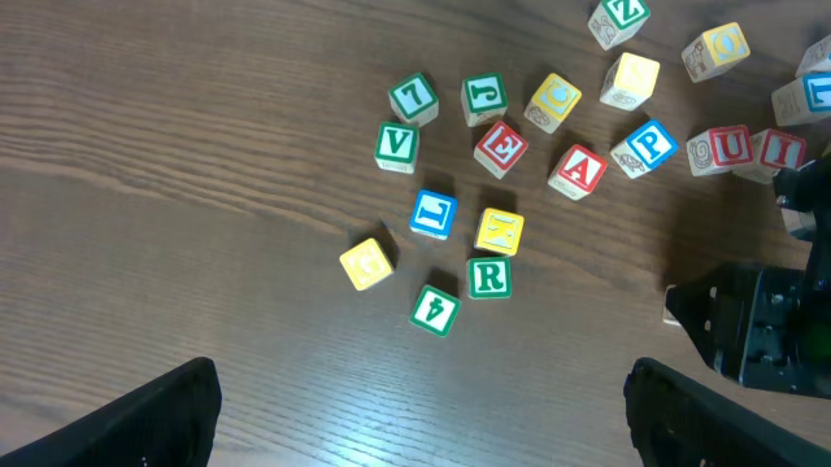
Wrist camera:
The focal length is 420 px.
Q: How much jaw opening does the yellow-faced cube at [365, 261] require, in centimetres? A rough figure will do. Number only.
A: 3
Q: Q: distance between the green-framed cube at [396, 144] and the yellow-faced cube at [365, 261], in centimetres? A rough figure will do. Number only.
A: 9
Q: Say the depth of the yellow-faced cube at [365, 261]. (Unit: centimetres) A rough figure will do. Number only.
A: 32
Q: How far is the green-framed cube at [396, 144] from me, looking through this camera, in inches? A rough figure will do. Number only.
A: 13
